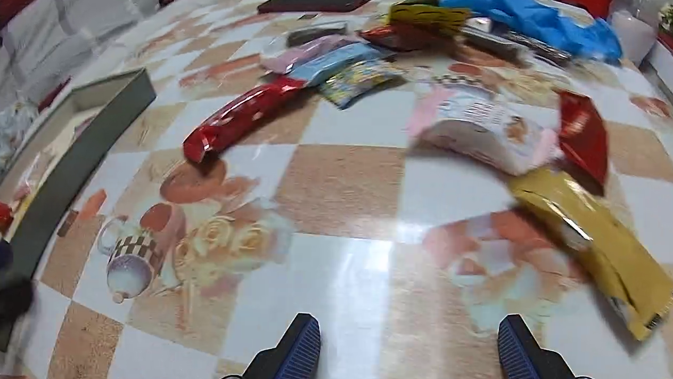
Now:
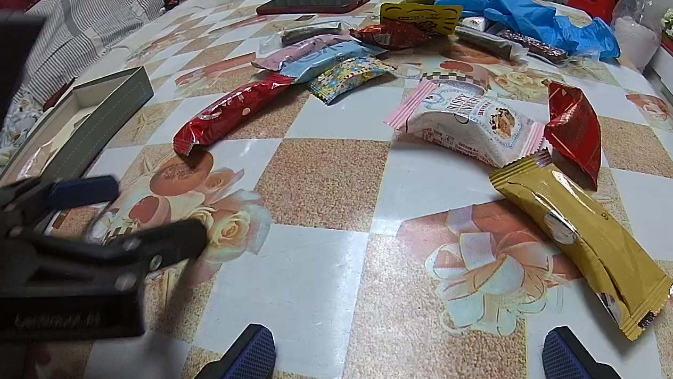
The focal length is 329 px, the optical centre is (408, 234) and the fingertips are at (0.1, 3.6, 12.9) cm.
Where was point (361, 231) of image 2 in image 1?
[384, 240]
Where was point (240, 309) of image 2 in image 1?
[266, 321]
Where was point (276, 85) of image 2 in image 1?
[287, 89]
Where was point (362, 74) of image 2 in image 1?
[373, 78]
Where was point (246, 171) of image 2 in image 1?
[262, 179]
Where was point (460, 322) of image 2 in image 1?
[484, 327]
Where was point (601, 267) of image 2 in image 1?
[612, 273]
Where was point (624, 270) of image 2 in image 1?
[633, 275]
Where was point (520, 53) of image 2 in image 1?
[527, 55]
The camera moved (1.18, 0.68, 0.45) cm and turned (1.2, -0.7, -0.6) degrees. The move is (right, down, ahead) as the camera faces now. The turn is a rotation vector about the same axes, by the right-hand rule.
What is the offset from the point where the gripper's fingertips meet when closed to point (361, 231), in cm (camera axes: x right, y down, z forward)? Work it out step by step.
Same point in image 1: (384, 240)
Lens distortion: small
With the camera's turn undone = (384, 240) rotated by (-1.2, 0.7, 0.6) degrees = (388, 247)
Disparity in x = 388 − 361 = 27 px
Pixels from centre = 388 − 408 = -20 px
Depth = (focal length × move right − pixels from centre × move ahead) ÷ disparity = (329 × 1.18 − (-20) × 0.45) ÷ 27 = (388.22 − (-9)) ÷ 27 = 397.22 ÷ 27 = 14.7 cm
Right of the camera = (x − centre x) × depth ÷ focal length = (361 − 408) × 14.7 ÷ 329 = -2.1 cm
Down from the camera = (y − centre y) × depth ÷ focal length = (231 − 234) × 14.7 ÷ 329 = -0.1 cm
Offset = (right, down, depth) − fingertips = (-2.1, -0.1, 14.7) − (0.1, 3.6, 12.9) = (-2.2, -3.7, 1.8) cm
If I closed now, would that point be between the fingertips? no
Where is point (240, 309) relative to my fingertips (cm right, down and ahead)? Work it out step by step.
Same point in image 1: (266, 321)
Lens distortion: too large to triangulate
Depth ≈ 11.8 cm
Right of the camera ≈ -6.8 cm
Down from the camera ≈ 3.0 cm
Offset = (right, down, depth) − fingertips = (-6.8, 3.0, 11.8) − (0.1, 3.6, 12.9) = (-6.9, -0.6, -1.1) cm
If I closed now, would that point be between the fingertips? no
